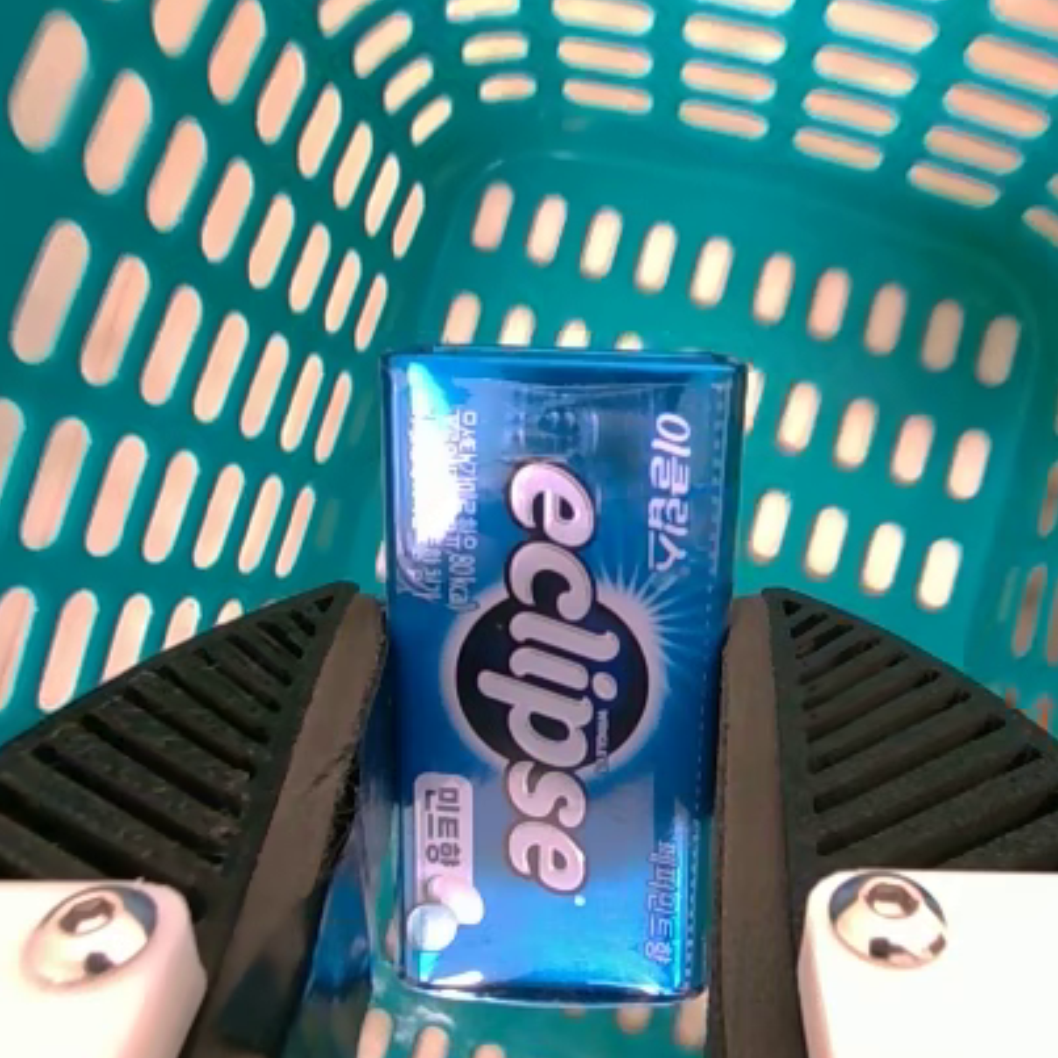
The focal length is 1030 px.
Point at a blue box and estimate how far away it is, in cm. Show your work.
Position in the image: (560, 481)
Edge pixels: (549, 995), (565, 352)
Span in the image = sqrt((565 - 549)**2 + (995 - 352)**2) = 643 px
Actual span ~ 7.3 cm
Distance = focal length * actual span / span in the image = 1030 * 7.3 / 643 = 11.7 cm
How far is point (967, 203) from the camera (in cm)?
29.2
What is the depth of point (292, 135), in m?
0.237
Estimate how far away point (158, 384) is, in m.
0.217
